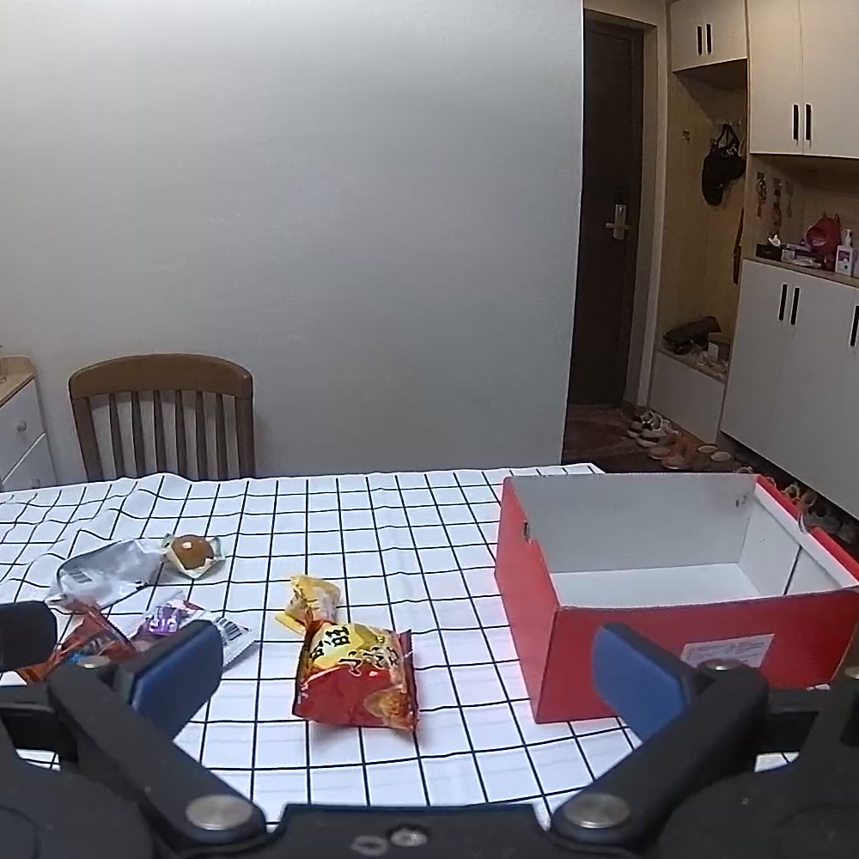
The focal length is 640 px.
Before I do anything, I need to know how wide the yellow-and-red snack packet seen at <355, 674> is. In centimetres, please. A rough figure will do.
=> Just about 8 centimetres.
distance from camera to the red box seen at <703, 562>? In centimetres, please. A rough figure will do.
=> About 63 centimetres.
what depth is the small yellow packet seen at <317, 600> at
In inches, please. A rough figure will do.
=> The small yellow packet seen at <317, 600> sits about 21 inches away.
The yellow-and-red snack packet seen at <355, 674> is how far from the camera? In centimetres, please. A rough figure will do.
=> Looks like 42 centimetres.
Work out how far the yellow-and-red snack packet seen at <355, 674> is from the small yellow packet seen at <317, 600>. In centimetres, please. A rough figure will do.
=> approx 12 centimetres
